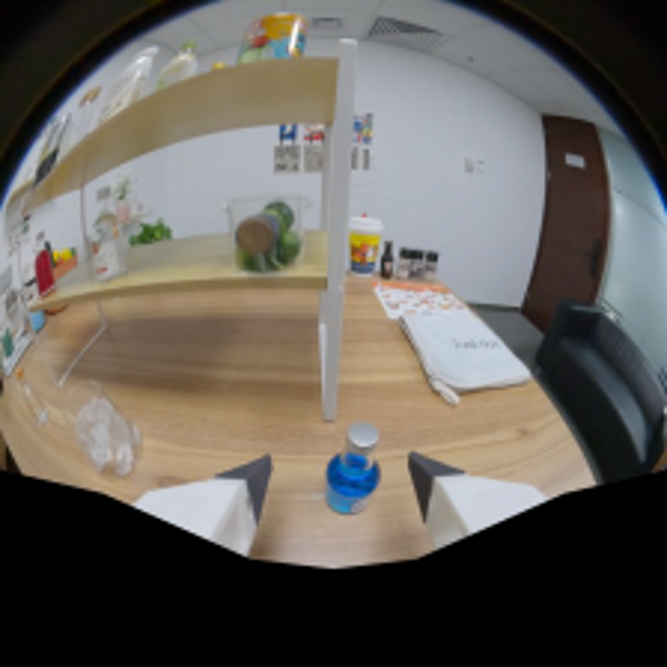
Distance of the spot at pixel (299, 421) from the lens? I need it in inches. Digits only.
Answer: 10.5
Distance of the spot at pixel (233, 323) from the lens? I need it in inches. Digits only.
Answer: 17.1
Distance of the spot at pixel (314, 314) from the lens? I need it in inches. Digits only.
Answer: 18.7
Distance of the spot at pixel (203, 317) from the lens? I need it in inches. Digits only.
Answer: 17.6
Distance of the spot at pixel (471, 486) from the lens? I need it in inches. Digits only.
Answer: 3.0
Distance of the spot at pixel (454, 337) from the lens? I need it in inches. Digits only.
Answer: 15.4
